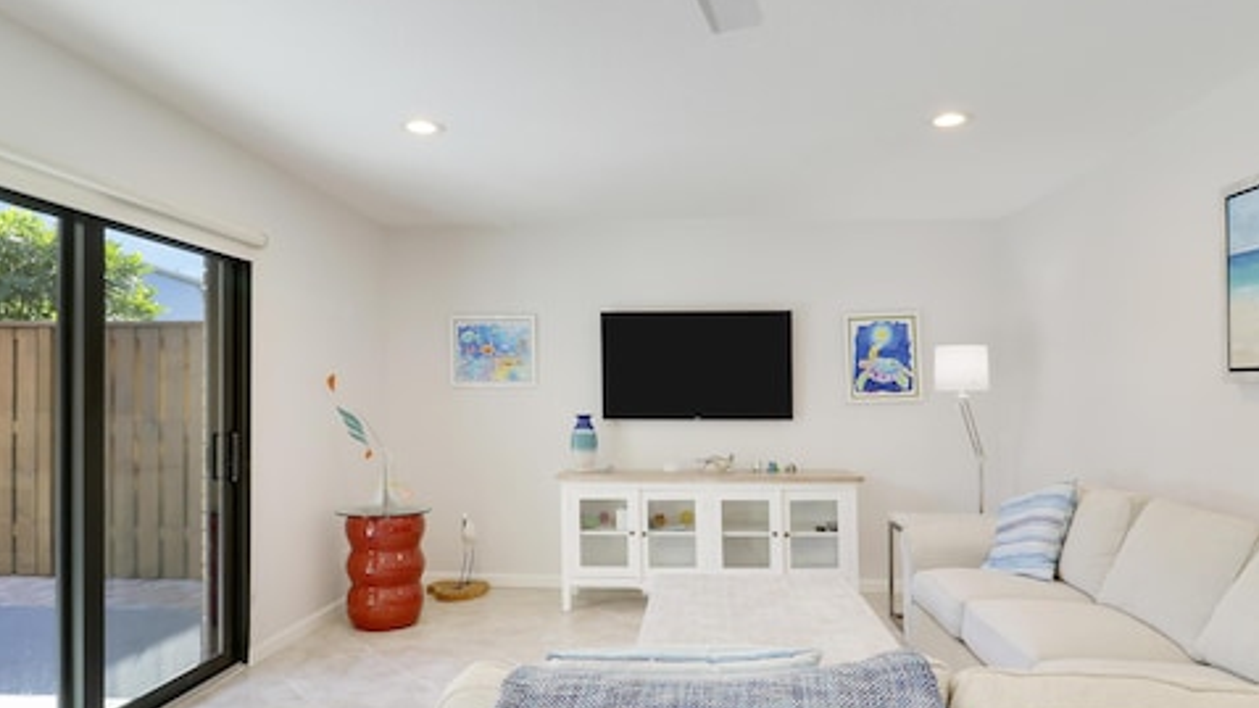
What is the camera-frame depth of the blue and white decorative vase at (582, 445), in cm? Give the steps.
Edges: (584, 413), (583, 471)
Real size across the view ≈ 35.6 cm
Size in the image = √((584 - 583)² + (471 - 413)²) = 58 px
Focal length ≈ 720 px
Depth = focal length × real size / size in the image = 720 × 35.6 / 58 = 441.9 cm
